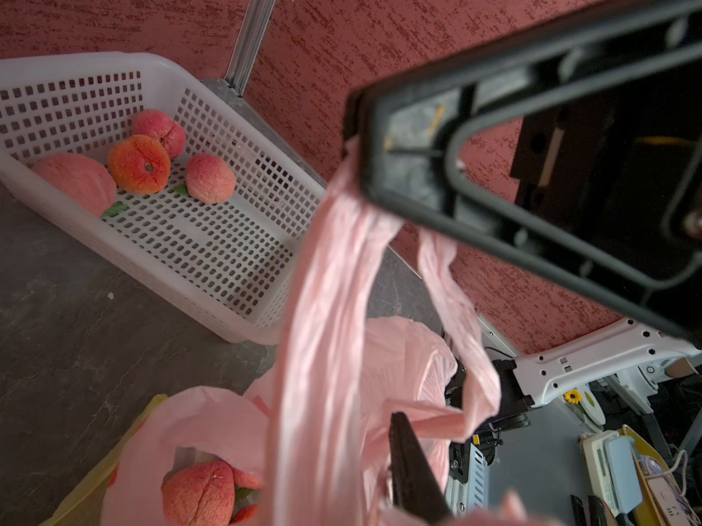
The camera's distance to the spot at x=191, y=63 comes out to 60.3 cm.
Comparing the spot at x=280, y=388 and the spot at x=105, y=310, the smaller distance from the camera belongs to the spot at x=280, y=388.
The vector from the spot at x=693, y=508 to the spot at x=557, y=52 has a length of 157.6 cm.
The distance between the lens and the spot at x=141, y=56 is 39.4 cm.
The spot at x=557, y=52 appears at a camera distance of 4.0 cm.
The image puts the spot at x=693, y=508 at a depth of 89.4 cm.
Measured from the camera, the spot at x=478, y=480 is 46.5 cm away.
